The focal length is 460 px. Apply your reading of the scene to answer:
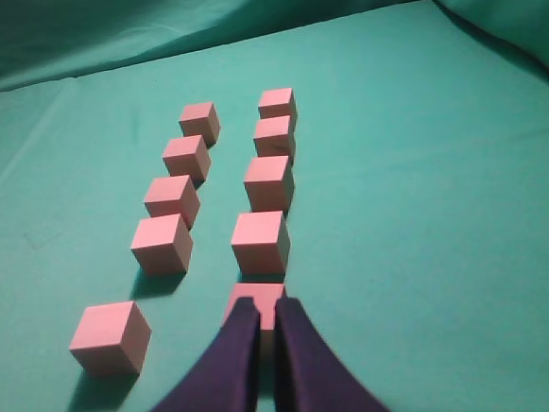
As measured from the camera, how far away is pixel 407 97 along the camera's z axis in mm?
423

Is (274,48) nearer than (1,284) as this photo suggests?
No

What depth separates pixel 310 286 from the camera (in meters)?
0.279

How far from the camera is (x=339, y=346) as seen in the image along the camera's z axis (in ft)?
0.815

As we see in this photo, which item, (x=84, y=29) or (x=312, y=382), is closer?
(x=312, y=382)

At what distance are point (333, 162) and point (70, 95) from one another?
0.428 metres

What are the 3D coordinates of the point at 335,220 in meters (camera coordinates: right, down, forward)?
(0.042, 0.010, 0.317)

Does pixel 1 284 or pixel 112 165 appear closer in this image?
pixel 1 284

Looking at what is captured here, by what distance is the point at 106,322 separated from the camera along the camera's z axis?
0.260 metres

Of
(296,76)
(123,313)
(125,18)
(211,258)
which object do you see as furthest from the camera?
(125,18)

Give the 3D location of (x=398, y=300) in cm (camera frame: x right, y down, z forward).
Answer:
(6.8, 5.2, 26.0)

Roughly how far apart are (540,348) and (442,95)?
0.249 metres

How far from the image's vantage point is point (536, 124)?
0.350 m

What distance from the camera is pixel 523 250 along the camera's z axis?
268mm

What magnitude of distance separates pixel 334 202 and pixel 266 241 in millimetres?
73

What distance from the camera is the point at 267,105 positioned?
1.385 ft

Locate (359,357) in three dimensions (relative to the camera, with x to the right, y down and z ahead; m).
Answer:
(0.043, 0.077, 0.241)

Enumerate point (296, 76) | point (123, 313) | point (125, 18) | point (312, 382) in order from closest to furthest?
point (312, 382) < point (123, 313) < point (296, 76) < point (125, 18)

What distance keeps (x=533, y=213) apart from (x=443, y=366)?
120 mm

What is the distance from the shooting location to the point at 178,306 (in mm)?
289

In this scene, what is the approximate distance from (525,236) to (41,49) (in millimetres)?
698

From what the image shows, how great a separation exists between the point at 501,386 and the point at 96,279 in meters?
0.253

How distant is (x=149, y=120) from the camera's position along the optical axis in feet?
1.686
